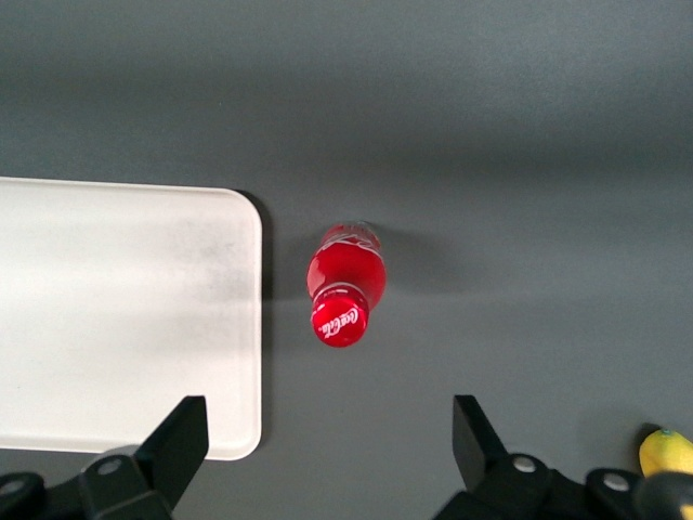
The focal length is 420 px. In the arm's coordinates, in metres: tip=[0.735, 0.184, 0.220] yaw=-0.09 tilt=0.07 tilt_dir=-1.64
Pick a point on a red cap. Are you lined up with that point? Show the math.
Red cap: at (340, 308)
Spot straight below the gripper: (331, 353)
Error right in the picture ≈ 0.005 m
Error up in the picture ≈ 0.023 m
Picture right, in the arm's axes = (cos(yaw), sin(yaw)) = (cos(-0.09), sin(-0.09)) = (0.996, -0.090)
Picture up, in the arm's axes = (-sin(yaw), cos(yaw)) = (0.090, 0.996)
Move = error right × picture right + error up × picture up = 0.005 × (0.996, -0.090) + 0.023 × (0.090, 0.996) = (0.007, 0.022) m
Target = tip + move = (0.735, 0.184) + (0.007, 0.022) = (0.742, 0.206) m
Distance to move = √(0.007² + 0.022²) = 0.023 m
Lined up (within 0.02 m)? 0.023 ≥ 0.02, so no
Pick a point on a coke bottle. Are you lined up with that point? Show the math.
Coke bottle: at (344, 268)
Spot straight below the gripper: (331, 353)
Error right in the picture ≈ 0.007 m
Error up in the picture ≈ 0.034 m
Picture right, in the arm's axes = (cos(yaw), sin(yaw)) = (cos(-0.09), sin(-0.09)) = (0.996, -0.090)
Picture up, in the arm's axes = (-sin(yaw), cos(yaw)) = (0.090, 0.996)
Move = error right × picture right + error up × picture up = 0.007 × (0.996, -0.090) + 0.034 × (0.090, 0.996) = (0.010, 0.033) m
Target = tip + move = (0.735, 0.184) + (0.010, 0.033) = (0.745, 0.217) m
Distance to move = √(0.010² + 0.033²) = 0.034 m
Lined up (within 0.02 m)? 0.034 ≥ 0.02, so no
